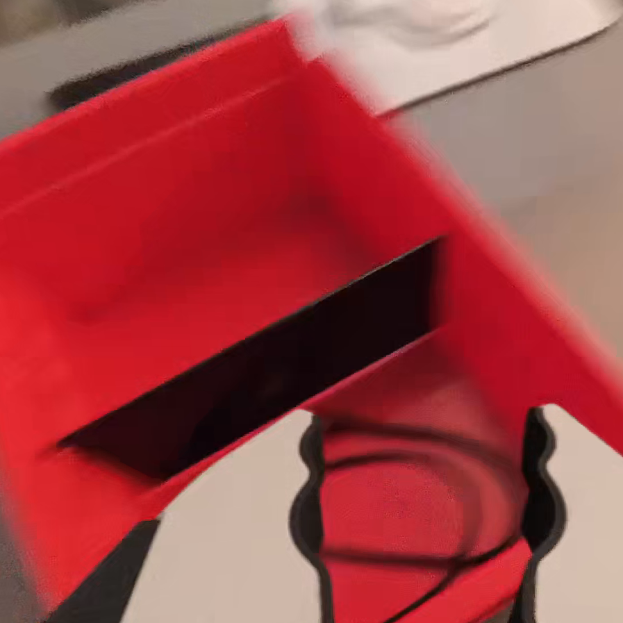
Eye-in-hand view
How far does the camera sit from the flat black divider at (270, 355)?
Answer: Seen from the camera, the flat black divider at (270, 355) lies at a depth of 275 mm.
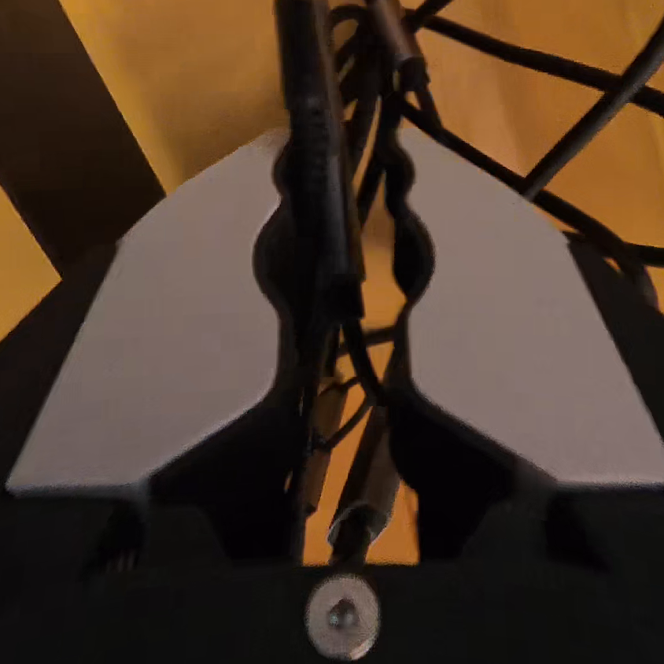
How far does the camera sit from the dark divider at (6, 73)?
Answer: Seen from the camera, the dark divider at (6, 73) lies at a depth of 141 mm.
